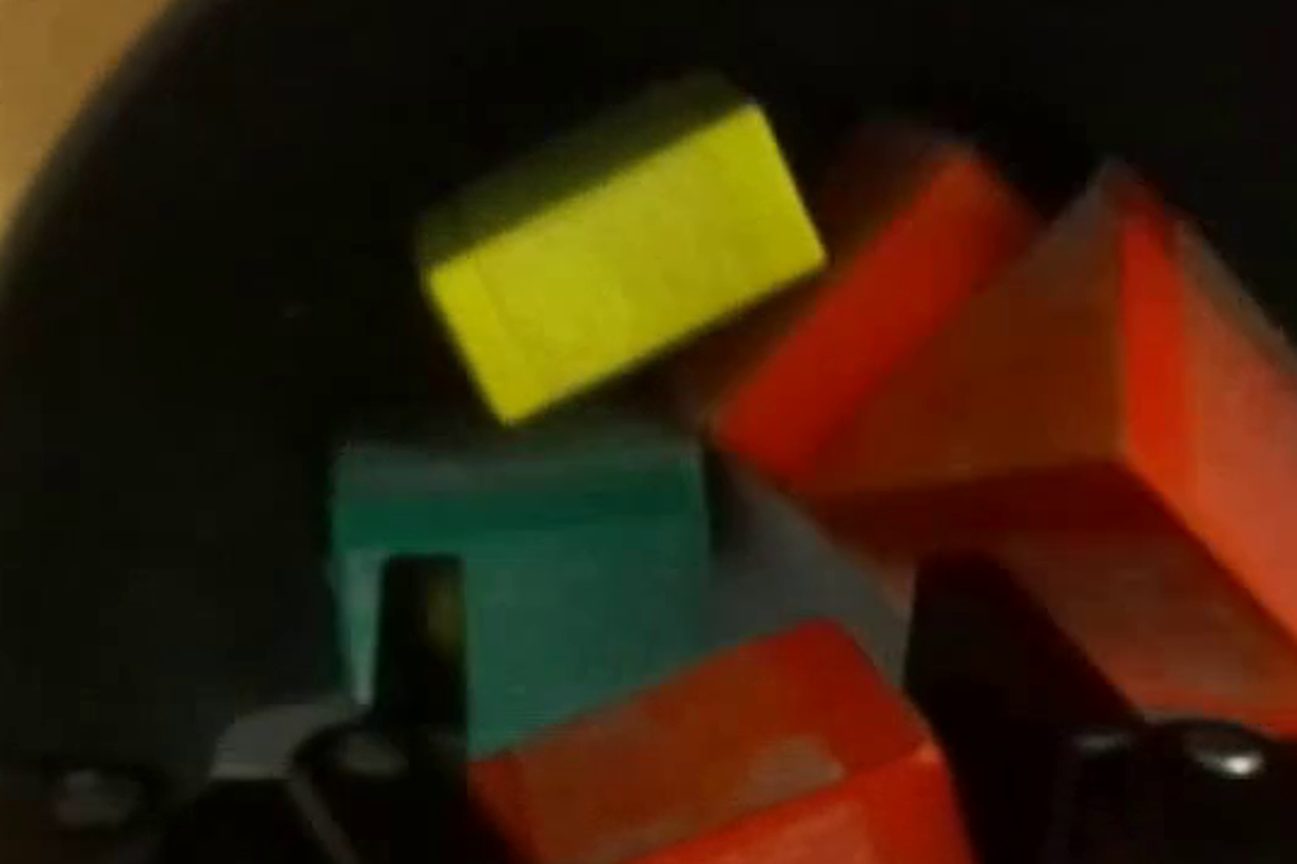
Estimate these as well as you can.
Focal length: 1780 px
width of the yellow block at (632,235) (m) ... 0.025
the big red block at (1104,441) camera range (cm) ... 15.1
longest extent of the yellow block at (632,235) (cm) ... 3.6
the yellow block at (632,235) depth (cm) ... 17.5
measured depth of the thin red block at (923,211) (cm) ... 17.9
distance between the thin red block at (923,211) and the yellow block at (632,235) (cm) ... 3.0
